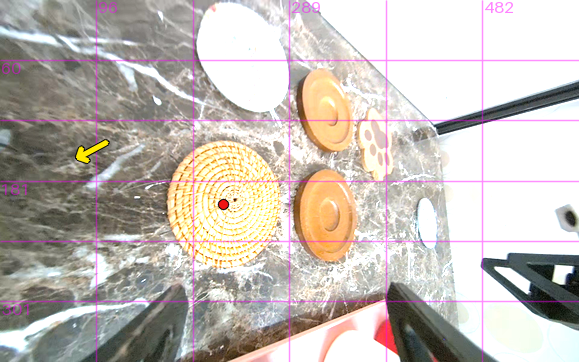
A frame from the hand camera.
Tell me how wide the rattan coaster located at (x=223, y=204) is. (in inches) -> 4.1
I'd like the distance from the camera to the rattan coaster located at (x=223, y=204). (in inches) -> 7.2
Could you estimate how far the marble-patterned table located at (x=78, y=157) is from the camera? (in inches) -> 5.2
